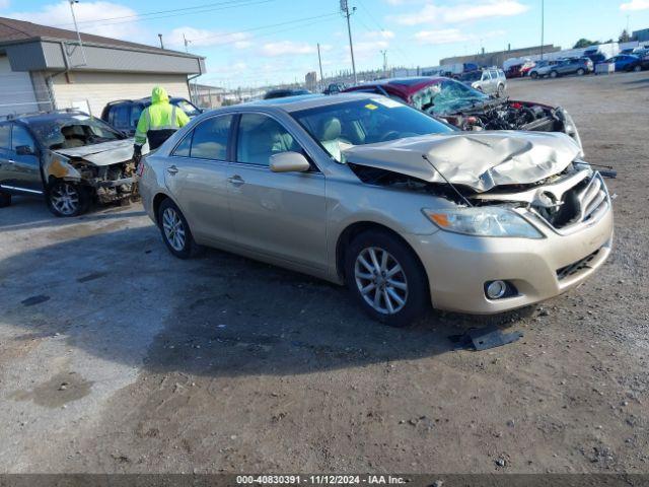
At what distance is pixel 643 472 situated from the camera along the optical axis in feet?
8.20

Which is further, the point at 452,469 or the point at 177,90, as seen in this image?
the point at 177,90

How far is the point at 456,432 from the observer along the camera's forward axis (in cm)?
290

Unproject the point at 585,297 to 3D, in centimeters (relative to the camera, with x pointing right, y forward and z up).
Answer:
(206, 424, -43)

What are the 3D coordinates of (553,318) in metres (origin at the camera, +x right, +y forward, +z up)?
(1.69, 3.97, -0.55)

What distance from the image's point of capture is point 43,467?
2988 millimetres

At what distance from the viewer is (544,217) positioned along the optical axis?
369 centimetres

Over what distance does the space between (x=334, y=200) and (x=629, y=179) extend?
217 inches

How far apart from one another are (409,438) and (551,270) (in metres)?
1.49

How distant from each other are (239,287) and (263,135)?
4.85ft

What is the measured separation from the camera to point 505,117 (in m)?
8.57

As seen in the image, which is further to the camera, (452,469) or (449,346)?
(449,346)

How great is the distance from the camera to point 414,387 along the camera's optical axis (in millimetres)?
3340

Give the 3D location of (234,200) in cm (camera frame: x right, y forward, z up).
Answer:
(-83, 499, 40)

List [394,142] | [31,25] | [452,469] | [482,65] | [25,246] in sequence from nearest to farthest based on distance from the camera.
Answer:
[452,469]
[394,142]
[25,246]
[31,25]
[482,65]

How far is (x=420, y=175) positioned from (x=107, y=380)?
2.61m

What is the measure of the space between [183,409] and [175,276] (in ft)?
8.36

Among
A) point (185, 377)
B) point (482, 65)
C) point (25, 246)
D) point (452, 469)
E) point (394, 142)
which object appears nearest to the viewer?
point (452, 469)

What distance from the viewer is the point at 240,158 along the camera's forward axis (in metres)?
4.99

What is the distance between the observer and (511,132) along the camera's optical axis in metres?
4.62

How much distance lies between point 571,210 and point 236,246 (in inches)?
117

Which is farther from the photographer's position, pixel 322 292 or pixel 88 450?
pixel 322 292

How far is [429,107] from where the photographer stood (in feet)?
31.2
